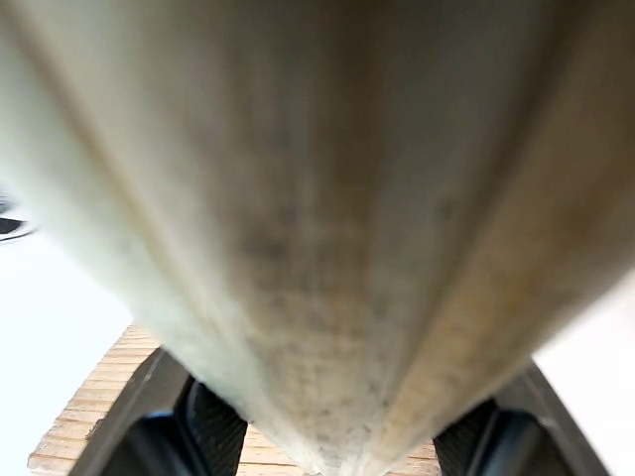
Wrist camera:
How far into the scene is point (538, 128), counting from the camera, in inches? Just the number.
1.4

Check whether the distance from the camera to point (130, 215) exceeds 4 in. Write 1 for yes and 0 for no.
0

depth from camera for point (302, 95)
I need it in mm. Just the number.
32

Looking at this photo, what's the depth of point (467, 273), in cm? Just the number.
4.7

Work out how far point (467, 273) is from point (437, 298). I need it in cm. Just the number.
0.6

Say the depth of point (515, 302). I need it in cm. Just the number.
4.7

